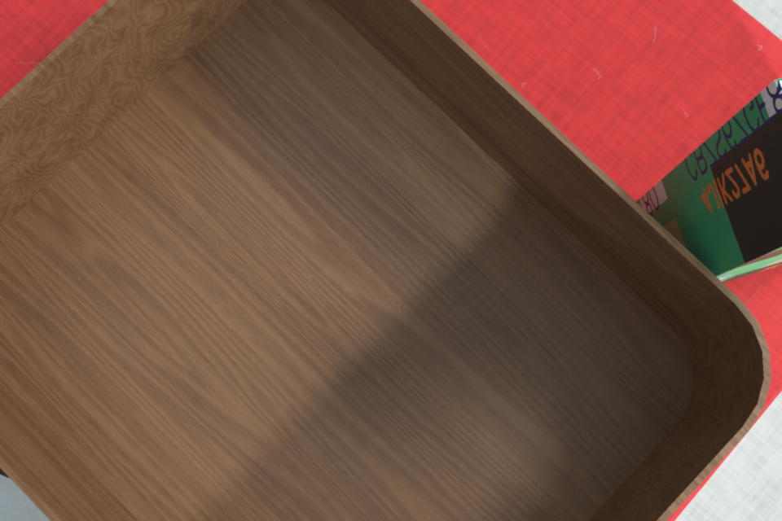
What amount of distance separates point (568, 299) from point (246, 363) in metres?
0.133

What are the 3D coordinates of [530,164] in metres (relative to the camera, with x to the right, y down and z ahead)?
(0.054, -0.037, 0.398)

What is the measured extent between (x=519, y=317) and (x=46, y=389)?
192 millimetres

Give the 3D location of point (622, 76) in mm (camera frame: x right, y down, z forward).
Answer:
(98, -78, 441)

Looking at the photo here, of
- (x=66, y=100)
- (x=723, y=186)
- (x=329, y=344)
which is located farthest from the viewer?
(x=329, y=344)

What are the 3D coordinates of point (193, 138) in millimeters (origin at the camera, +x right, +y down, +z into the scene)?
(-82, -51, 431)

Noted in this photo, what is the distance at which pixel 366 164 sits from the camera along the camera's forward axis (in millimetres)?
430

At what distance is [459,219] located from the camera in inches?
16.82

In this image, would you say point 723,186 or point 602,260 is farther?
point 602,260

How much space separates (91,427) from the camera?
41.2 centimetres

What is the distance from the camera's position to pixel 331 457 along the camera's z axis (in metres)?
0.411

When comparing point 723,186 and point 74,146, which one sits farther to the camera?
point 74,146

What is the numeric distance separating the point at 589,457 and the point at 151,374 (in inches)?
7.00

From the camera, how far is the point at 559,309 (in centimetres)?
42.2

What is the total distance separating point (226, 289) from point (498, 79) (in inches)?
5.66

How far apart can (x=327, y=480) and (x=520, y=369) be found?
3.49 inches

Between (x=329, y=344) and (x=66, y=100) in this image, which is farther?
(x=329, y=344)

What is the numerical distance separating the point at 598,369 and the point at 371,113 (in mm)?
141

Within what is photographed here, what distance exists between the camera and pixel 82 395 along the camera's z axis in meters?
0.414

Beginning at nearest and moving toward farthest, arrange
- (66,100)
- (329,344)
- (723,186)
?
(723,186), (66,100), (329,344)

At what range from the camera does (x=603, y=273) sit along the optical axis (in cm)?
42.4

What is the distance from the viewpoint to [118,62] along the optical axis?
394 mm

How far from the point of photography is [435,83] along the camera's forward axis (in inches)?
16.20
